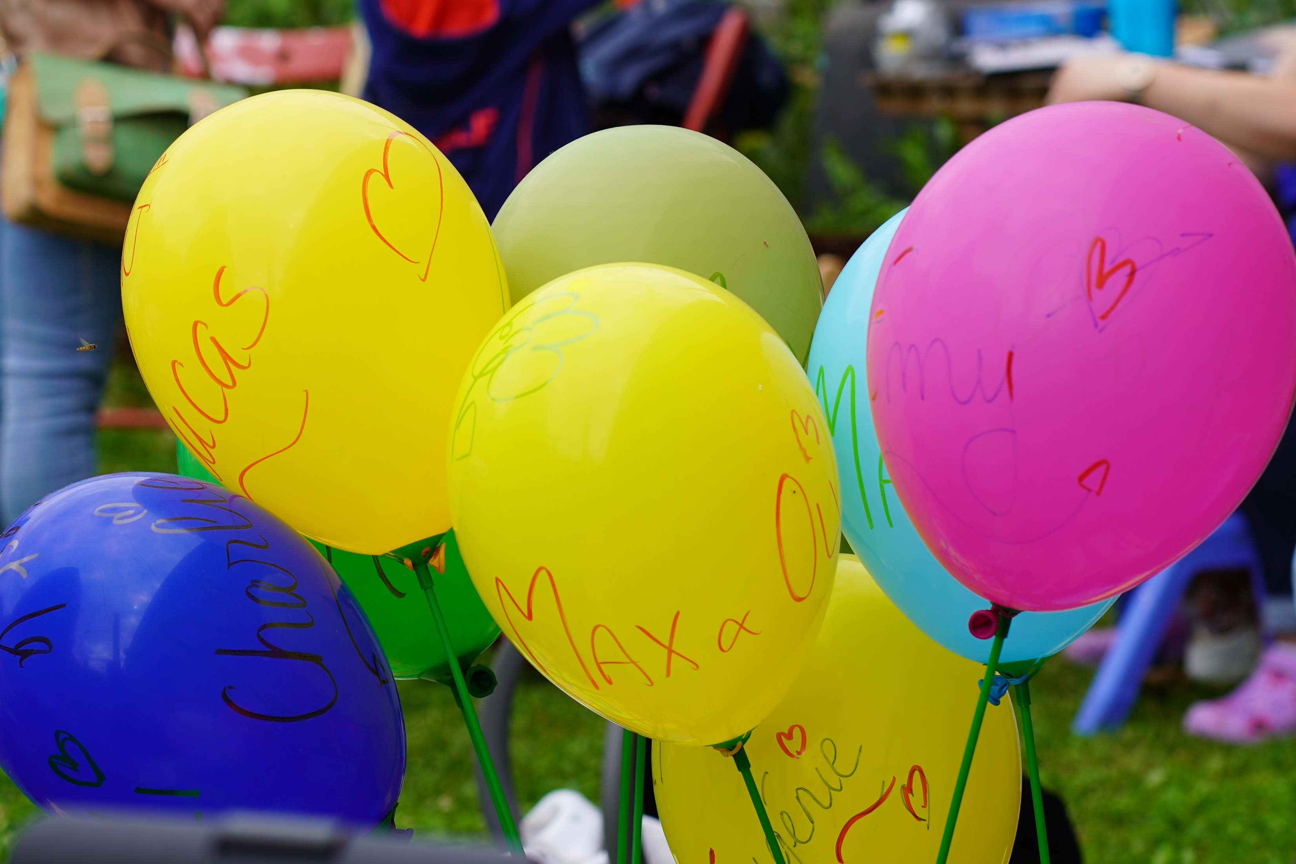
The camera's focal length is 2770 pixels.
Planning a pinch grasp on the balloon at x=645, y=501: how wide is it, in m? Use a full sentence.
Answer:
Width-wise, the balloon at x=645, y=501 comes in at 0.21 m.
